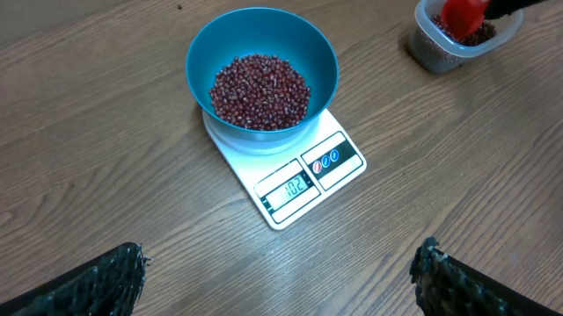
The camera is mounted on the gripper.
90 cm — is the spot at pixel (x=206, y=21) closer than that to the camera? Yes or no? yes
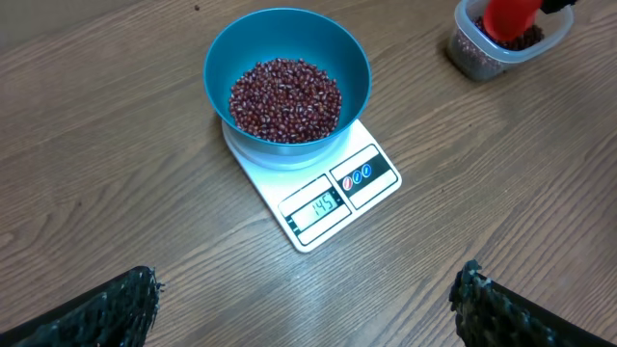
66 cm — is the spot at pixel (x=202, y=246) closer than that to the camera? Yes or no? yes
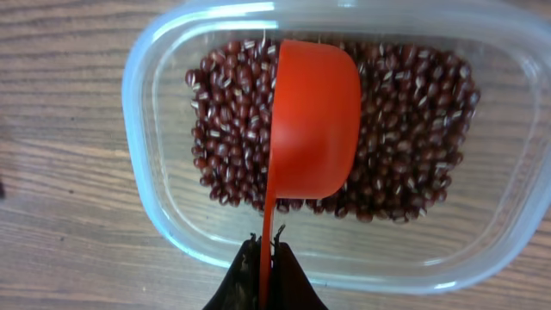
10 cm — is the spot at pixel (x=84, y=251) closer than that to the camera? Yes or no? no
